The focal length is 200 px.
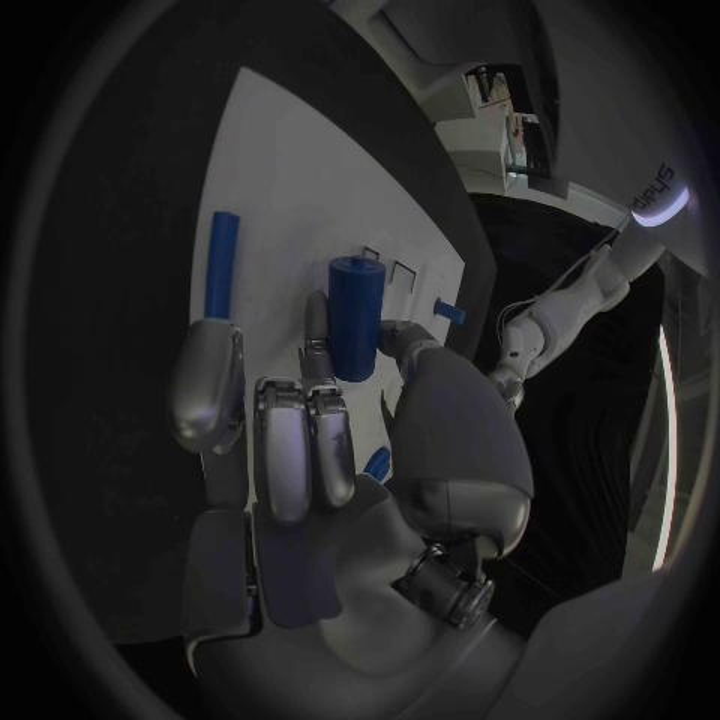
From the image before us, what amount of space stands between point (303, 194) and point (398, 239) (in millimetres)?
108

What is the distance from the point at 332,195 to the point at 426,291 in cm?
16.5

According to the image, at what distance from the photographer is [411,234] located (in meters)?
0.20

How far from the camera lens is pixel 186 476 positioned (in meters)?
0.11

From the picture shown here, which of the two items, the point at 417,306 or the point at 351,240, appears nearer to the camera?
the point at 351,240

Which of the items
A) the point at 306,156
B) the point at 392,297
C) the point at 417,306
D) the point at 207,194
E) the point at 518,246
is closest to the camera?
the point at 207,194

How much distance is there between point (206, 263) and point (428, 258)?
0.787 ft

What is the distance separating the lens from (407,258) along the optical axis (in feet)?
0.68

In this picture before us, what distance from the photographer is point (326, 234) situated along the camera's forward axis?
136 millimetres

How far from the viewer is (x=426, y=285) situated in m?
0.24

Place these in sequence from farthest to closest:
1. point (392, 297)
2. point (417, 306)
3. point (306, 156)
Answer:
point (417, 306) > point (392, 297) > point (306, 156)

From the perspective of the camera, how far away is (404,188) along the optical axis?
175mm

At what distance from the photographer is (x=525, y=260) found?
0.92m

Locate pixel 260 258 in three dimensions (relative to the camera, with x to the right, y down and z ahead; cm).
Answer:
(-5.8, -4.9, 11.0)

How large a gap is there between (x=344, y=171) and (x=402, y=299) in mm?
110

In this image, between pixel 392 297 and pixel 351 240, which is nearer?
pixel 351 240

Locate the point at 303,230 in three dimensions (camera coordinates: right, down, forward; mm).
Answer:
(-35, -70, 124)

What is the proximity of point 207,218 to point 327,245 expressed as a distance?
0.274ft

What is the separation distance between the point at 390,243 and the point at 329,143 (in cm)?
9.5

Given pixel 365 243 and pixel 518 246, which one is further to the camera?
pixel 518 246

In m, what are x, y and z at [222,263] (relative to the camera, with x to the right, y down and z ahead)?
(-0.066, -0.038, 0.084)

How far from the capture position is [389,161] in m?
0.15

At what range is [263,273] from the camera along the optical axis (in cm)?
11.4
